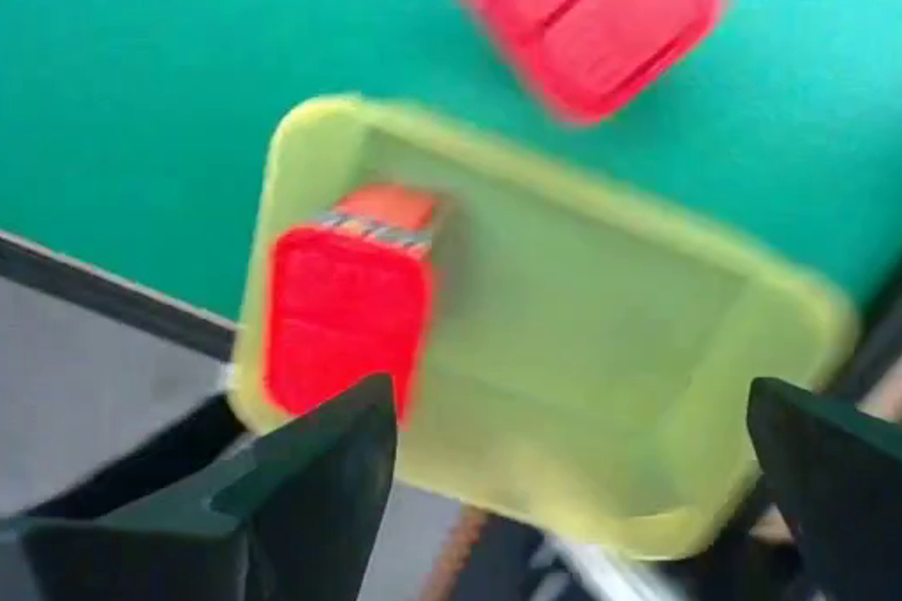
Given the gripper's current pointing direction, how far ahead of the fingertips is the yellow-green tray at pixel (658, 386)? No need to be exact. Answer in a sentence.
The gripper's remaining advance to be level with the yellow-green tray at pixel (658, 386) is 13 centimeters.
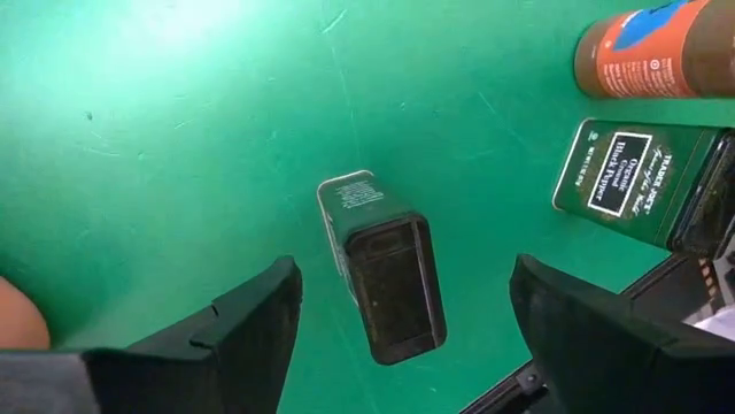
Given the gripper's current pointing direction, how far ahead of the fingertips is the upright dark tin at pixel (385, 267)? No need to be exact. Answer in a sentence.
The gripper's remaining advance to be level with the upright dark tin at pixel (385, 267) is 2 centimeters.
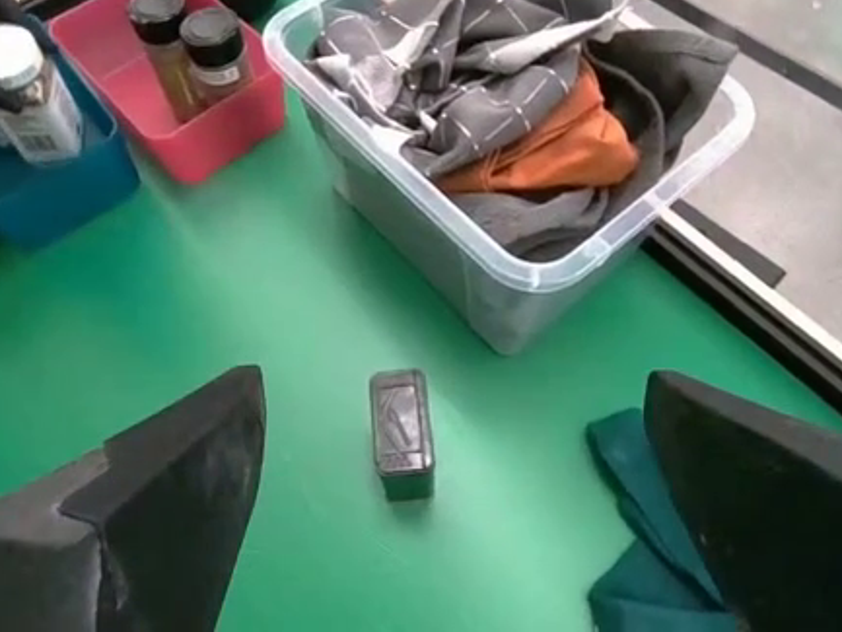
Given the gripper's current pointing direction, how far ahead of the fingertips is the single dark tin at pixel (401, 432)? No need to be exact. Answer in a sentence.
The gripper's remaining advance to be level with the single dark tin at pixel (401, 432) is 19 centimeters.
